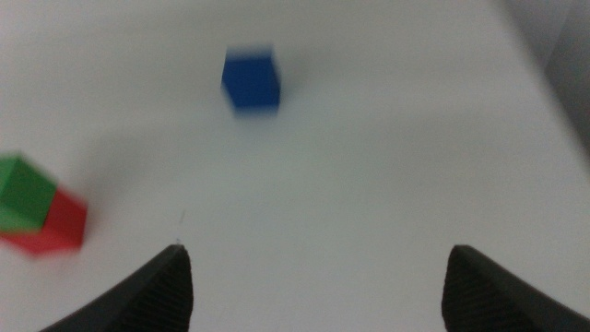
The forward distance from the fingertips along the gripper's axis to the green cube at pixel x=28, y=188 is 0.204 m.
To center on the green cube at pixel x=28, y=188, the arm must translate left.
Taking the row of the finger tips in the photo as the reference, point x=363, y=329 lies below it.
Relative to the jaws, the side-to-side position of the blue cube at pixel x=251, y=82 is 0.051 m to the left.
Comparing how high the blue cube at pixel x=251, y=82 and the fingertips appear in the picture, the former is higher.
